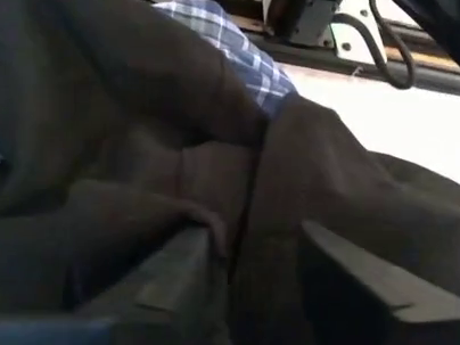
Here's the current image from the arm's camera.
Which side of centre would the dark garment located at (146, 153) appear on in a copy of this photo wrongly mirrored left-to-right once, right or left?
Answer: right
Suppose a fan blew on the dark garment located at (146, 153) from the side that faces the centre of the picture. Which way would it get pushed, right or left?
Answer: left
